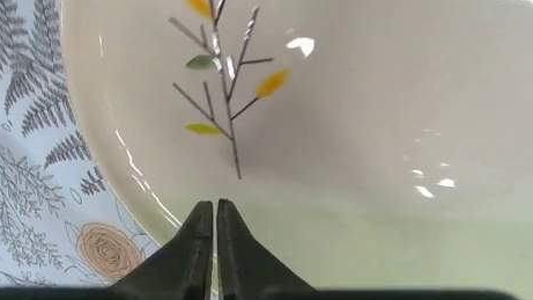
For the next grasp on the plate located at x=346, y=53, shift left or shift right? Right
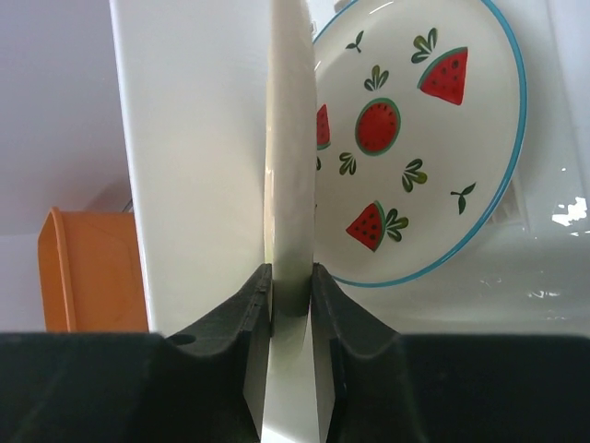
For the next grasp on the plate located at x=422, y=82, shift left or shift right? Right
